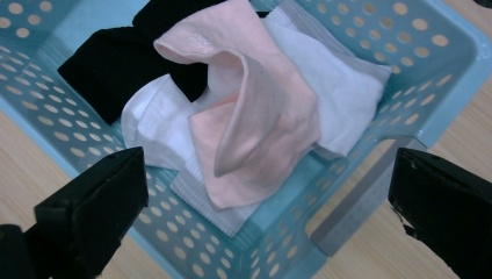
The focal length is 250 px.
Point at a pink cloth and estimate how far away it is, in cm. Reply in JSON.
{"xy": [255, 131], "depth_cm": 14.1}
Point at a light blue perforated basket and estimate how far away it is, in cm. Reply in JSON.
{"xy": [409, 34], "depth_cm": 16.1}
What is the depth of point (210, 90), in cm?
21.0
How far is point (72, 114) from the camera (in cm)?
19.4
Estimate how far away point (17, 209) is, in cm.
23.2
